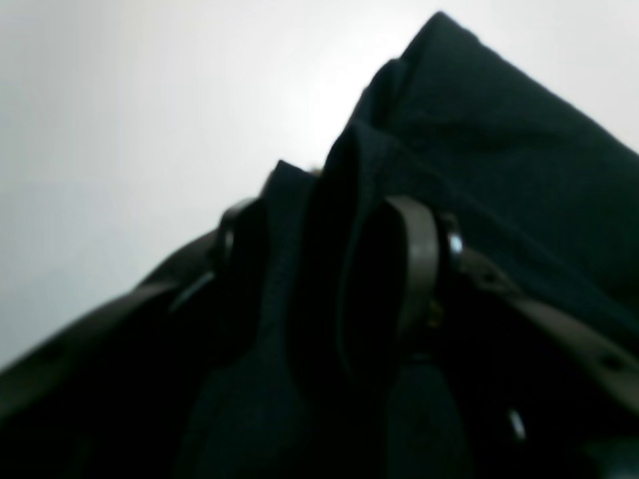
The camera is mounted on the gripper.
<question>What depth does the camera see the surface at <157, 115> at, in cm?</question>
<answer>15.0 cm</answer>
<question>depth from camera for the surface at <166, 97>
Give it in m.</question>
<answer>0.151 m</answer>
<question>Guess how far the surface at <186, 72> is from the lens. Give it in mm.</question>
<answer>153 mm</answer>
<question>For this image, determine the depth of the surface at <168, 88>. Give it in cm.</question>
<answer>15.1 cm</answer>
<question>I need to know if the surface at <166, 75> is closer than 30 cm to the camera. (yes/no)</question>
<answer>yes</answer>
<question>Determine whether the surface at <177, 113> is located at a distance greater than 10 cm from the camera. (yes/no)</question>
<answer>yes</answer>
